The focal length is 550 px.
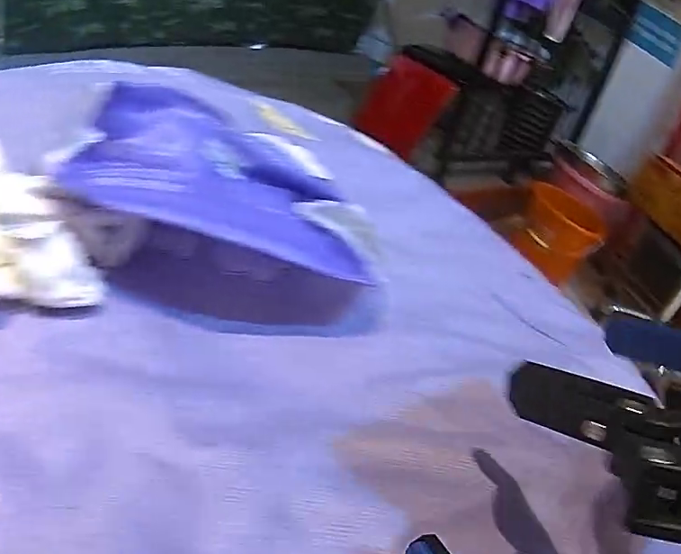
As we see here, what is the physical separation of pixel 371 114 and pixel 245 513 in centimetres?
175.7

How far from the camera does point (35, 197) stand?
19.1 centimetres

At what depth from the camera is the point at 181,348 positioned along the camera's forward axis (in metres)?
0.209

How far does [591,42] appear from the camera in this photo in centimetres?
202.8

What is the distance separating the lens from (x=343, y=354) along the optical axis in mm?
235

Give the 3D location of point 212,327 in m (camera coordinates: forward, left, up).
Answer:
(0.224, 0.053, -0.021)

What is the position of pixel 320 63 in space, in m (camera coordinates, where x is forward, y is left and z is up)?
(2.469, 0.043, 0.999)

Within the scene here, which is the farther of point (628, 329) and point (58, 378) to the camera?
point (628, 329)

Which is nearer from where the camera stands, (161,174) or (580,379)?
(580,379)

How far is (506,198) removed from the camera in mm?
1954

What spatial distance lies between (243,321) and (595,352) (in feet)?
0.654

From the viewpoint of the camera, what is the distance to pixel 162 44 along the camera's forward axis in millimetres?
2110

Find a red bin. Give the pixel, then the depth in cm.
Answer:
(406, 102), 170.8 cm

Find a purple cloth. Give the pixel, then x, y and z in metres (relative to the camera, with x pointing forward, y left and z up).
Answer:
(10,462), at (0.143, 0.102, -0.056)

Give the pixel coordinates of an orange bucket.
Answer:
[563, 228]

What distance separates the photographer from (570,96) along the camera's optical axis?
2187 millimetres

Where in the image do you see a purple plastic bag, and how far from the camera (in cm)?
(217, 192), 23.1 cm

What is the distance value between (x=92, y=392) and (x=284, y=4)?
257.4 cm

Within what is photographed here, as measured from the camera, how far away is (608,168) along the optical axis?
2.059 meters

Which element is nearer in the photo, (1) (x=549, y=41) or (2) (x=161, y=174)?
(2) (x=161, y=174)

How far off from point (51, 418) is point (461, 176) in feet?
5.884
